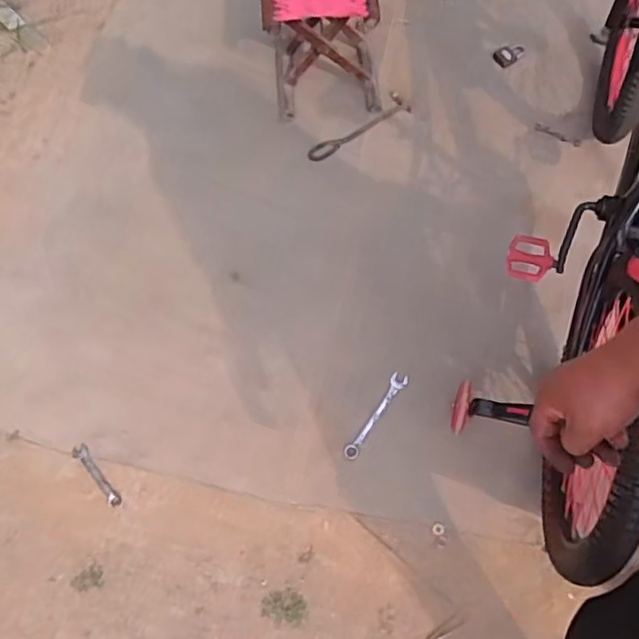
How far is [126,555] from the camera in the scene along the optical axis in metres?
1.154

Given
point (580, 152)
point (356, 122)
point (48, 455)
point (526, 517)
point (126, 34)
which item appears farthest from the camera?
point (126, 34)

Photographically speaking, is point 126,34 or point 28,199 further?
point 126,34

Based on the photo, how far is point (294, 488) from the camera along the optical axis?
1.175 m

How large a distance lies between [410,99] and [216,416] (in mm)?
927

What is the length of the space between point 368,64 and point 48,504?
1.278 meters

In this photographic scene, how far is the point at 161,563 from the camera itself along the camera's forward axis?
1.144m

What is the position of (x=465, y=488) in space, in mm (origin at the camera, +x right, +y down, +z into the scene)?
(277, 319, 1137)

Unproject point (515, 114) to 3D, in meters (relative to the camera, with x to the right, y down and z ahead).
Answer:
(0.510, -0.535, 1.515)

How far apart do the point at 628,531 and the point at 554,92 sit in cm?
120.7

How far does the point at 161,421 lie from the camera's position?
1253 mm

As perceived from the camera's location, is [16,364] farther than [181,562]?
Yes

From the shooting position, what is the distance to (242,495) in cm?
117.7

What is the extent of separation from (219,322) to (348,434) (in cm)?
37.6

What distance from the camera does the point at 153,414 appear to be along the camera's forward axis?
1261 mm

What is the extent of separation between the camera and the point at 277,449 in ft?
3.963

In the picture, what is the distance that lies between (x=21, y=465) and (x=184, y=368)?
35.9cm

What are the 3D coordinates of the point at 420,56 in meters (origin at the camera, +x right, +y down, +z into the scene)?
(0.268, -0.699, 1.549)

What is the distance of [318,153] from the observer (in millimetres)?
1541

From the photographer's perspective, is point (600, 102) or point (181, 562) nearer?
point (181, 562)

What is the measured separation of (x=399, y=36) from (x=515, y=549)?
1272 mm

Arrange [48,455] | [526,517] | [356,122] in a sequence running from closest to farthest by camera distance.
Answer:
[526,517], [48,455], [356,122]

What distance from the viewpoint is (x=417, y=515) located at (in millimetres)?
1137
